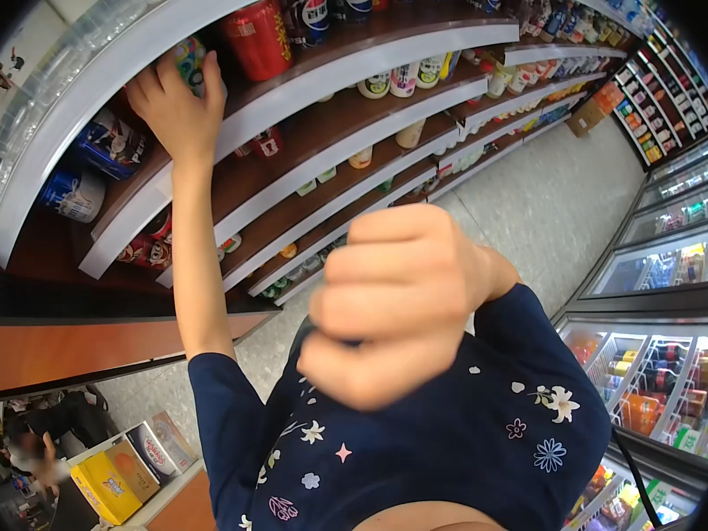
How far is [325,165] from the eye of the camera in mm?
476

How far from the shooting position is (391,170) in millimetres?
784

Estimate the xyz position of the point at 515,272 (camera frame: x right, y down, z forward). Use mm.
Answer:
(199, 6, 291)

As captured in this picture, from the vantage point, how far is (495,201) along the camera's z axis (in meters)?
1.58

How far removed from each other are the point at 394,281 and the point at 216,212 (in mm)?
455

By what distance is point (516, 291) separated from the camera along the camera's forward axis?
0.27 metres

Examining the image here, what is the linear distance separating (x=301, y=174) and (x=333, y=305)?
1.399 ft

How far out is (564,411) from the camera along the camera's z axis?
0.14 m

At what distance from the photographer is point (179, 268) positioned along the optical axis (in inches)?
9.89

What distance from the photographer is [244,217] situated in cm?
47.0

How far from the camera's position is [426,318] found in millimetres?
90

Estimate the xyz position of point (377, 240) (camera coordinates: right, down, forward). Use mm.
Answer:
(9, -10, 108)

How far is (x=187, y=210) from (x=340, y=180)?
1.822 ft

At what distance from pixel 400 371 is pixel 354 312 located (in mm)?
25

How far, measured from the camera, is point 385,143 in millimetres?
725

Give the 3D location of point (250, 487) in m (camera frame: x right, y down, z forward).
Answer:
(-0.088, 0.189, 0.161)
